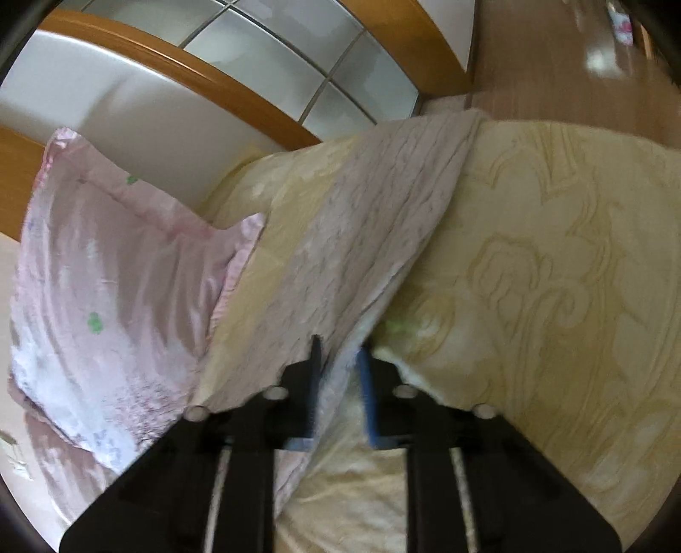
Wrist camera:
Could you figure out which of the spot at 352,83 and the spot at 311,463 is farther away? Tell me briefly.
It's the spot at 352,83.
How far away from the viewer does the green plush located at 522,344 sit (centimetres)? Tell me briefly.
This image doesn't seem to have a green plush in it.
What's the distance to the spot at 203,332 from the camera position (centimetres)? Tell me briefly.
The spot at 203,332 sits about 22.9 cm away.
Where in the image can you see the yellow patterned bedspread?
553,264
